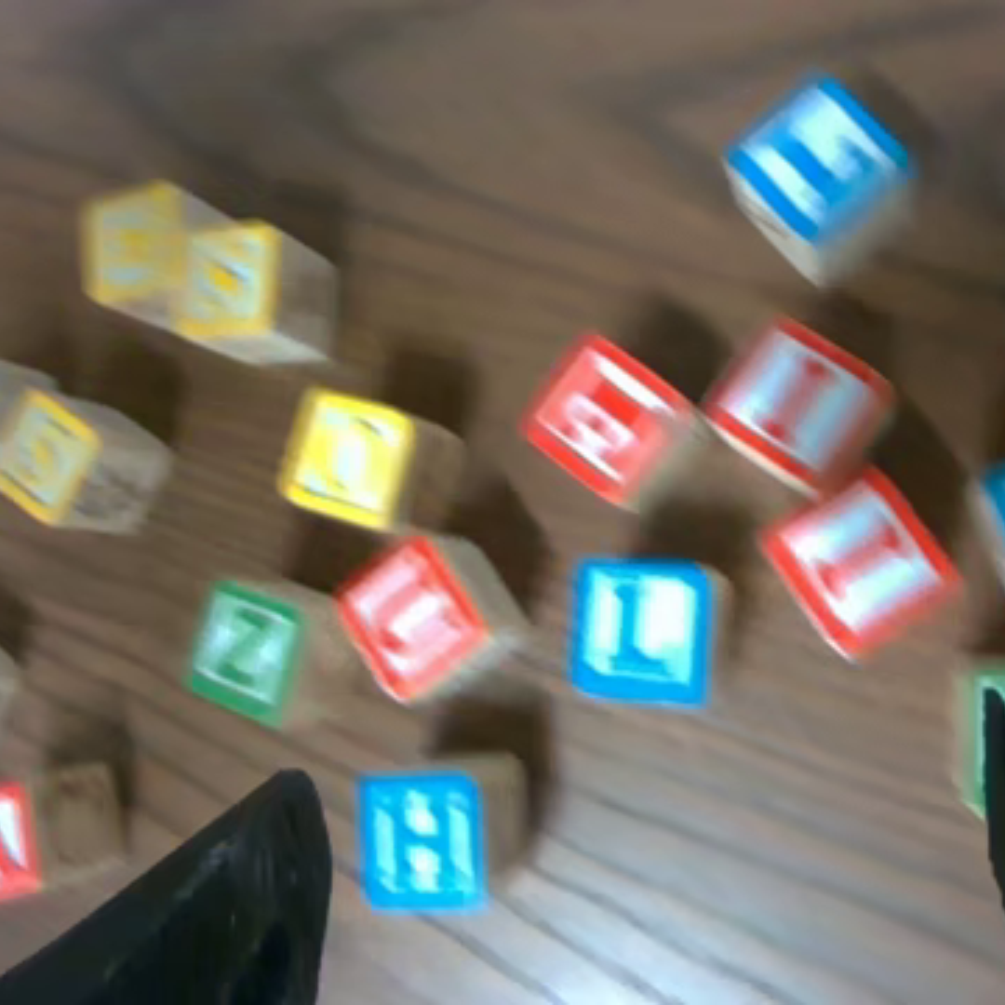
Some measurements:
Given a 73 mm finger opening, is the blue-topped cube @ [649, 598] narrow enough? Return a boolean. true
Suppose the fingers open to 20 mm. Is the yellow cube @ [375, 462] too wide to slip between them? Return a boolean. true
I need the yellow cube @ [375, 462] at the blue-topped cube @ [649, 598]. Do I move it left or right in the picture? right
